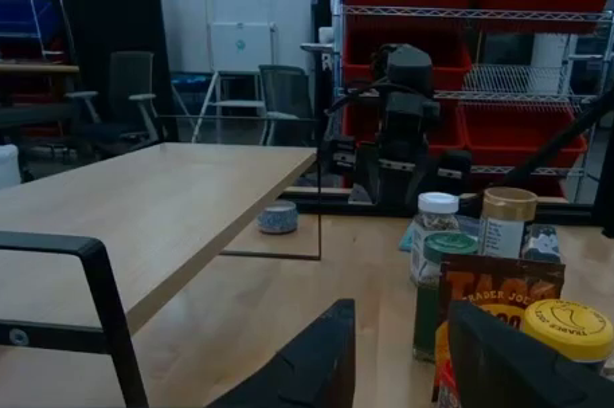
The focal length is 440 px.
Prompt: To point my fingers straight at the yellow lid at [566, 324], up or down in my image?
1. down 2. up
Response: 1.

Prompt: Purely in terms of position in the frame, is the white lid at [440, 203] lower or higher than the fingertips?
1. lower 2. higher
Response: 2.

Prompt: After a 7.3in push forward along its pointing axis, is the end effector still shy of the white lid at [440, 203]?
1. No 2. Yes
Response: 2.

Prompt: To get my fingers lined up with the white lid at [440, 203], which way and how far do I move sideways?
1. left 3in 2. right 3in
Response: 2.

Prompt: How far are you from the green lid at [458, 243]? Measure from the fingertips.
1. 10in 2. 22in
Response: 1.

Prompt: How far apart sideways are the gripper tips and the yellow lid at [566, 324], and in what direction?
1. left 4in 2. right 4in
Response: 2.

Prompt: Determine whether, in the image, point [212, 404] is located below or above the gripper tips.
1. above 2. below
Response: 2.

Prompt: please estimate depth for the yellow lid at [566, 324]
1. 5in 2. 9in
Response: 2.

